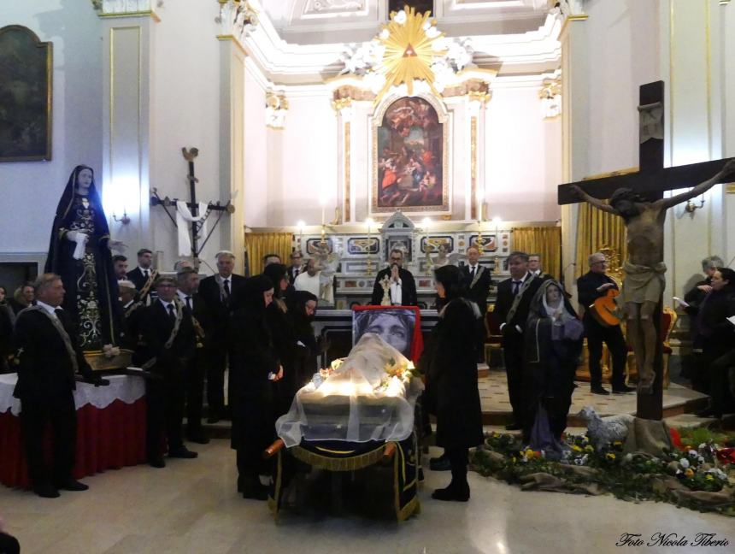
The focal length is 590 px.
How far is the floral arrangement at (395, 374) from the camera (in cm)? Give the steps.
Opposite edges: (378, 386), (415, 374)
True size: about 33.2 cm
Apparent size = sqrt((415 - 378)^2 + (386 - 374)^2) = 39 px
Depth = focal length * true size / apparent size = 590 * 33.2 / 39 = 502.3 cm
